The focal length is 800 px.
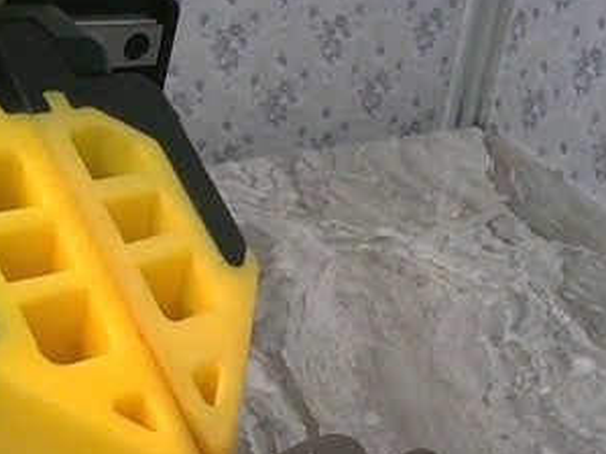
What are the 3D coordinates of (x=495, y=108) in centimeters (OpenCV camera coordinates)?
(22.0, -13.4, 93.8)

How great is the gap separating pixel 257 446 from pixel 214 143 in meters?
0.431

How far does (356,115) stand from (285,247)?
0.285 metres

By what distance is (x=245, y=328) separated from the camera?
0.118 metres

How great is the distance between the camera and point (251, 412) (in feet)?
1.647

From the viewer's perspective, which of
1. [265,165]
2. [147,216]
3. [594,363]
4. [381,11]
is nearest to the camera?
[147,216]

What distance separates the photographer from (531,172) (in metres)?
0.830

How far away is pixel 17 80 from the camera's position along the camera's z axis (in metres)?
0.124

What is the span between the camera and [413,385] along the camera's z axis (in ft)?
1.760

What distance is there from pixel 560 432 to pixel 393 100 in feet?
1.634

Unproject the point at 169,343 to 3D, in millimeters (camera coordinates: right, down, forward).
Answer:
(-19, 16, 109)

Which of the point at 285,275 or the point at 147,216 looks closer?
the point at 147,216

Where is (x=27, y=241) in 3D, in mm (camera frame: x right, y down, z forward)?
(-38, 2, 109)

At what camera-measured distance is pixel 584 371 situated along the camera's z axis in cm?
56.5

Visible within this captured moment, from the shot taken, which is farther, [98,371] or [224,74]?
[224,74]

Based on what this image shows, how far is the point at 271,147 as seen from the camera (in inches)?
34.52

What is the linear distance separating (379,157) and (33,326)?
738mm

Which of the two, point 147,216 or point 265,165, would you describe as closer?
point 147,216

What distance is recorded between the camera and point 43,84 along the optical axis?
0.126 m

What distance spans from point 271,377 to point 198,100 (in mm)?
368

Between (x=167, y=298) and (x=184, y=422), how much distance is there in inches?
0.89

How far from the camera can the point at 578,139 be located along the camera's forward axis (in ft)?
2.715

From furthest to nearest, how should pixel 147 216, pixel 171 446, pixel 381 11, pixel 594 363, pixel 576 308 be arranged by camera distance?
pixel 381 11 > pixel 576 308 > pixel 594 363 > pixel 147 216 > pixel 171 446
